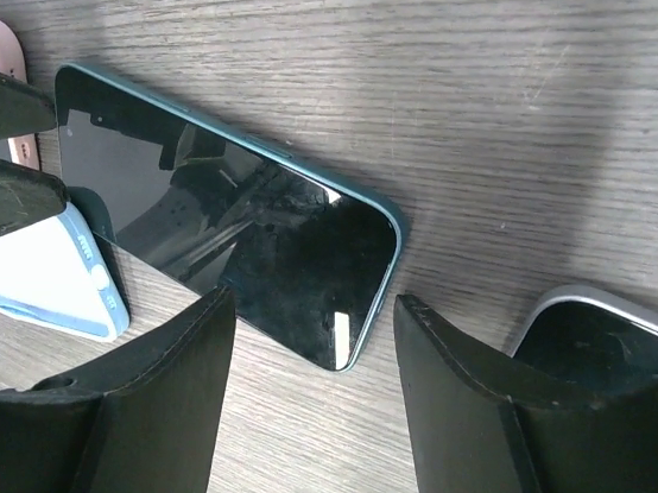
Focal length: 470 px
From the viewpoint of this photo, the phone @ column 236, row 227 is 0.163 m away.
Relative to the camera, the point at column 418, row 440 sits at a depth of 0.113 m.
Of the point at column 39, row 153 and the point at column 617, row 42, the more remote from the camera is the point at column 39, row 153.
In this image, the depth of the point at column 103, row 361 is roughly 0.087 m.
